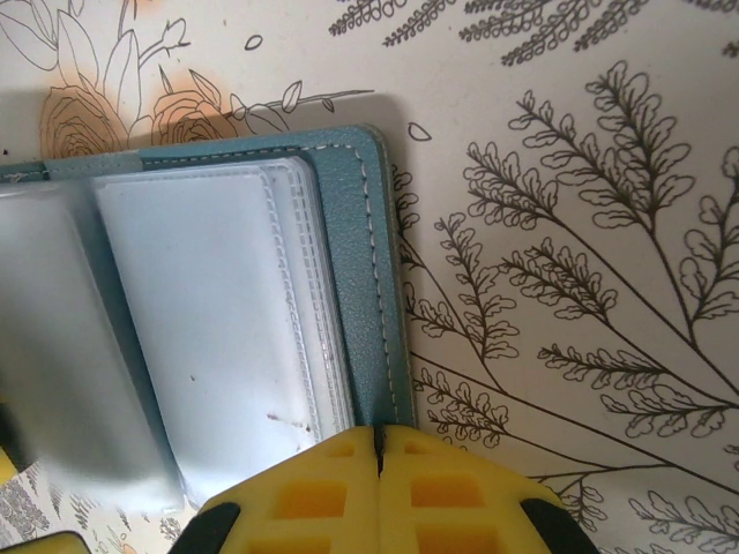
Which sits in front relative to the camera, the point at <672, 43> or the point at <246, 240>? -> The point at <672, 43>.
So how far is the point at <258, 462> from the point at <537, 284>? A rough figure will do. Write numbers in words. -> Eight centimetres.
Distance of the point at <445, 118> from the lens? A rough figure will do. Write numbers in words. -> Seven centimetres.
Would you say the point at <258, 462> is behind the point at <537, 284>, depth-wise, from the camera's view? -> Yes.
Camera distance of the point at <319, 294>? A rough figure will do. Write numbers in words. -> Eight centimetres.
